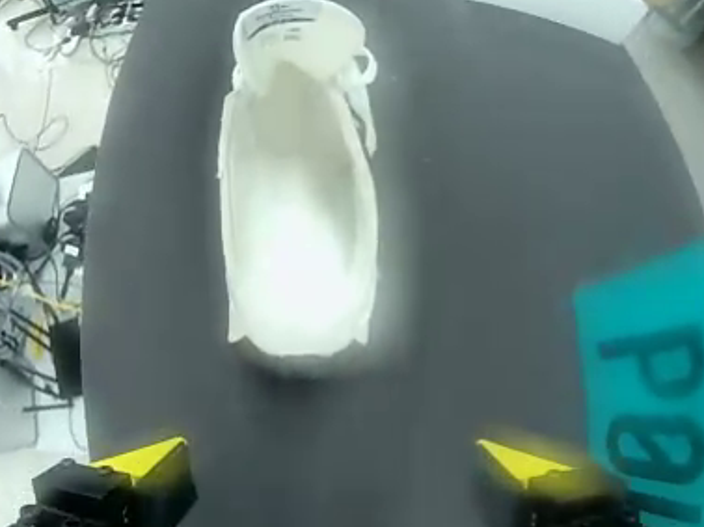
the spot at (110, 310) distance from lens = 24.8 cm
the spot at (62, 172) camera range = 100.6 cm
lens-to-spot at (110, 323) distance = 24.5 cm
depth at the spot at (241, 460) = 23.0 cm
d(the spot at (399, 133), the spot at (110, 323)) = 27.4 cm
